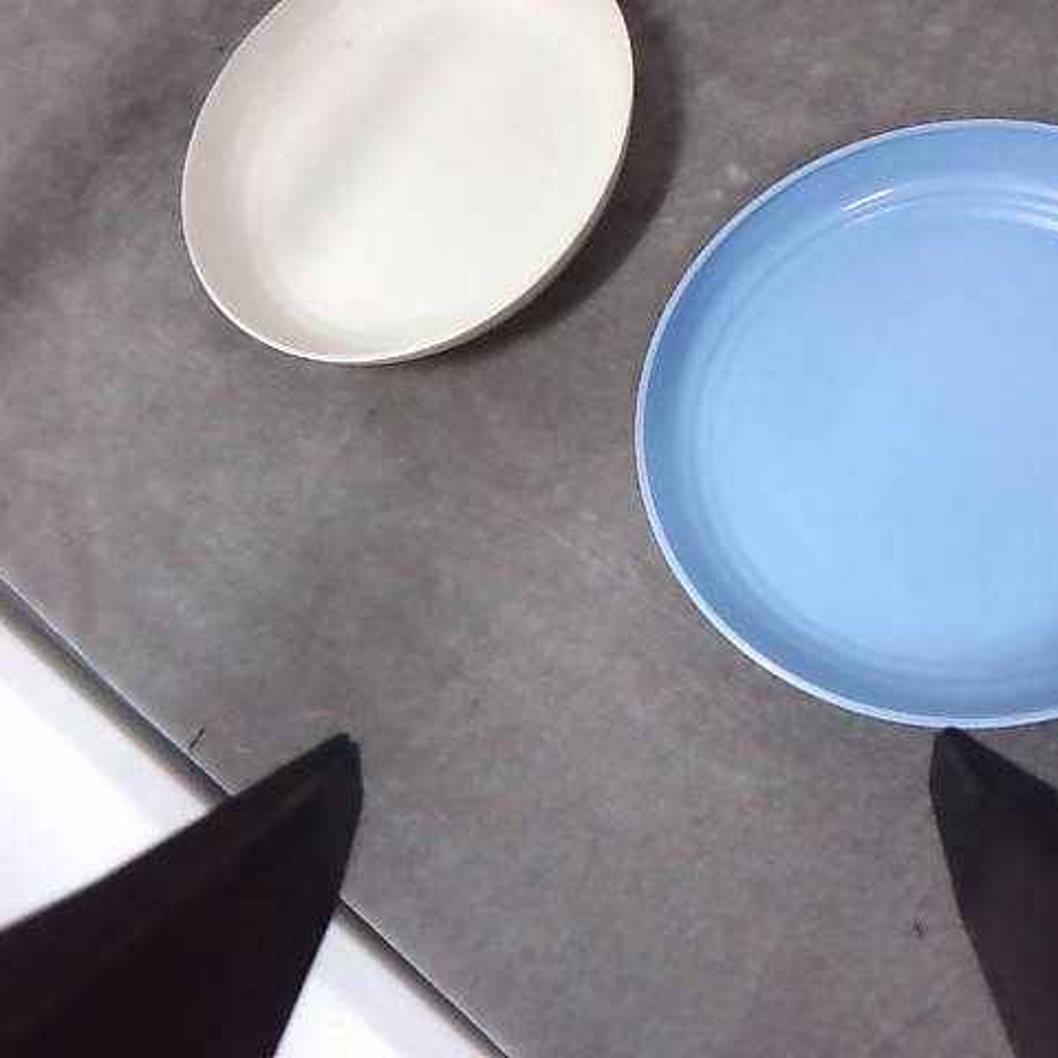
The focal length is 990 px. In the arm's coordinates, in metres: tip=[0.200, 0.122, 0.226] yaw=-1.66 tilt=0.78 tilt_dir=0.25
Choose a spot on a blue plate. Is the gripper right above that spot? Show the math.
Blue plate: pixel (977, 391)
Going straight down, the gripper lands at: (851, 844)
Offset right in the image: about 0.052 m
Offset up in the image: about 0.141 m
Image right, in the arm's axes = (cos(yaw), sin(yaw)) = (cos(-1.66), sin(-1.66)) = (-0.089, -0.996)
Image up, in the arm's axes = (-sin(yaw), cos(yaw)) = (0.996, -0.089)
Move = offset right * image right + offset up * image up = 0.052 * (-0.089, -0.996) + 0.141 * (0.996, -0.089) = (0.136, -0.064) m
Goal = tip + move = (0.200, 0.122) + (0.136, -0.064) = (0.336, 0.058) m
Distance to move = sqrt(0.136^2 + (-0.064)^2) = 0.150 m
Lined up (within 0.02 m)? 0.150 >= 0.02, so no
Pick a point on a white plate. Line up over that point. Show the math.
White plate: pixel (400, 170)
Going straight down, the gripper lands at: (851, 844)
Offset right in the image: about -0.169 m
Offset up in the image: about 0.272 m
Image right, in the arm's axes = (cos(yaw), sin(yaw)) = (cos(-1.66), sin(-1.66)) = (-0.089, -0.996)
Image up, in the arm's axes = (-sin(yaw), cos(yaw)) = (0.996, -0.089)
Move = offset right * image right + offset up * image up = -0.169 * (-0.089, -0.996) + 0.272 * (0.996, -0.089) = (0.286, 0.144) m
Goal = tip + move = (0.200, 0.122) + (0.286, 0.144) = (0.486, 0.266) m
Distance to move = sqrt(0.286^2 + 0.144^2) = 0.320 m
Lined up already (within 0.02 m)? 0.320 >= 0.02, so no
